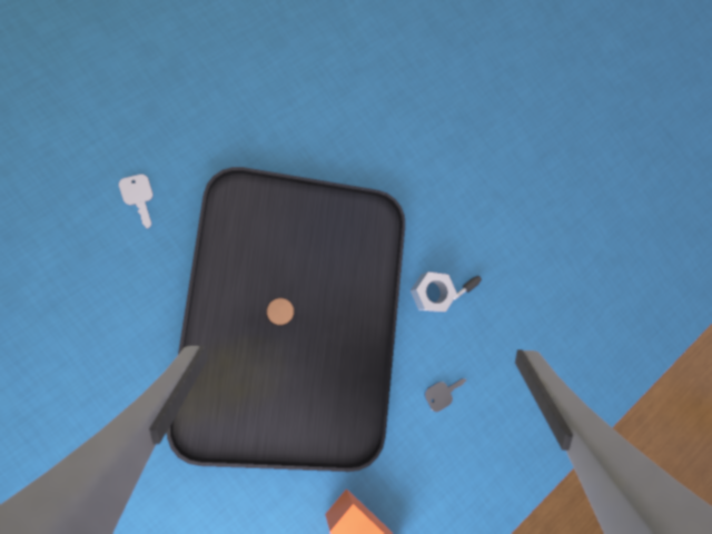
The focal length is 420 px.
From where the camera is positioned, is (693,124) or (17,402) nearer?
(17,402)

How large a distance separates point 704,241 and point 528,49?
0.331 metres

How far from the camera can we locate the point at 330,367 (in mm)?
426

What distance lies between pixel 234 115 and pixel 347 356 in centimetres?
27.3

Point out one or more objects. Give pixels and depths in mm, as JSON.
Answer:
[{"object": "cylinder", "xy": [280, 312], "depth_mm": 360}, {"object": "tray", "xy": [308, 362], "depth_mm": 422}, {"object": "nut", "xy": [443, 288], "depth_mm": 452}, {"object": "plug", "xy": [470, 285], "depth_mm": 458}, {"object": "key", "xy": [441, 394], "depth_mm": 445}]

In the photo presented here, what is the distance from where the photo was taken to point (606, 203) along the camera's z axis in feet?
1.695

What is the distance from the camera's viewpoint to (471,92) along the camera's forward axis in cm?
49.5

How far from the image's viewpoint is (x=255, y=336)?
1.360 feet

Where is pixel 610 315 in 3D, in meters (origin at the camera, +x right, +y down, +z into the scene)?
(0.300, 0.057, 0.501)

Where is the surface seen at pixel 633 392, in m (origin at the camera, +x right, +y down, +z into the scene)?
(0.325, 0.146, 0.497)

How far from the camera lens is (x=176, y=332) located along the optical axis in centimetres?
40.3

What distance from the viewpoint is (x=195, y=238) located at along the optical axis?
1.363 feet

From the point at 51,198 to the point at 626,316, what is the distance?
627mm

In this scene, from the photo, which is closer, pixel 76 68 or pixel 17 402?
pixel 17 402

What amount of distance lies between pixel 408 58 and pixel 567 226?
0.884 feet

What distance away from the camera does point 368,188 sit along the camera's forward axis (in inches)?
17.40

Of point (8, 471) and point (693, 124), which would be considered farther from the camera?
point (693, 124)

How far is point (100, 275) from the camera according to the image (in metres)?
0.395
